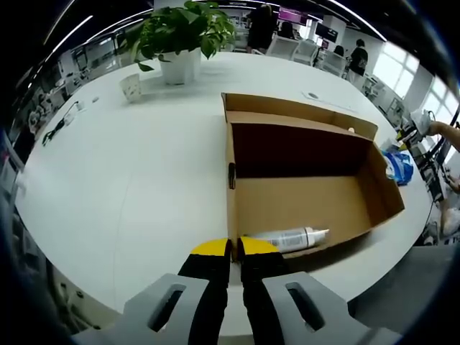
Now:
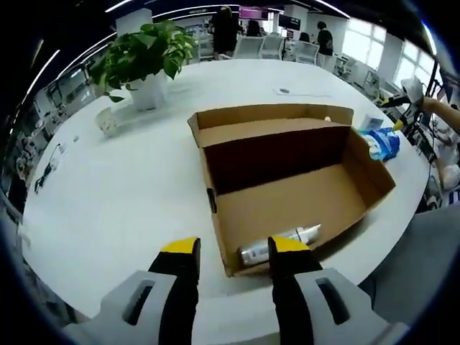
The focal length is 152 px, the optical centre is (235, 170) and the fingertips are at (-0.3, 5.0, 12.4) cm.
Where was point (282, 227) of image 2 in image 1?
[293, 223]
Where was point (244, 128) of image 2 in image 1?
[271, 118]
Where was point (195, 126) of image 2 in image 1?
[225, 104]
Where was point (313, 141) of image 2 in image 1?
[337, 146]
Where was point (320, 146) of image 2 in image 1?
[342, 153]
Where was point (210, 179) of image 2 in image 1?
[233, 155]
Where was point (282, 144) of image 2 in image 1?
[308, 140]
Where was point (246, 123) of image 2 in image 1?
[273, 115]
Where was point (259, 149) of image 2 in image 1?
[286, 139]
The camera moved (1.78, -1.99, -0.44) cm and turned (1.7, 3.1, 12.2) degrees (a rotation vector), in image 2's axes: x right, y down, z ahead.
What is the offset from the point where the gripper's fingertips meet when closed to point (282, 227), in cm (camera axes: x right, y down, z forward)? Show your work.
Match in image 1: (293, 223)
Lens distortion: small
With the camera's turn undone = (293, 223) rotated by (-1.7, -3.1, -12.2) degrees = (294, 214)
Shift in y = 214 - 227 = -13 px
Pixels from centre = 214 - 170 = 44 px
Depth = (focal length * move down - pixels from centre * move ahead) / shift = (152 * (-1.99) - 44 * (-0.44)) / (-13) = (-302.48 - (-19.36)) / (-13) = -283.12 / (-13) = 21.8 cm
Right of the camera: about 7.4 cm
Down from the camera: about 8.8 cm
Offset = (right, down, depth) - fingertips = (7.4, 8.8, 21.8) - (-0.3, 5.0, 12.4) = (7.7, 3.8, 9.4) cm
Between the fingers? no
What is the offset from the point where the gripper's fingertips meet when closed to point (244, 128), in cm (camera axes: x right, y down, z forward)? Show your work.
Match in image 1: (271, 118)
Lens distortion: too large to triangulate
Estimated depth: about 26.9 cm
Right of the camera: about 1.6 cm
Down from the camera: about -7.7 cm
Offset = (right, down, depth) - fingertips = (1.6, -7.7, 26.9) - (-0.3, 5.0, 12.4) = (1.9, -12.7, 14.5) cm
Between the fingers? no
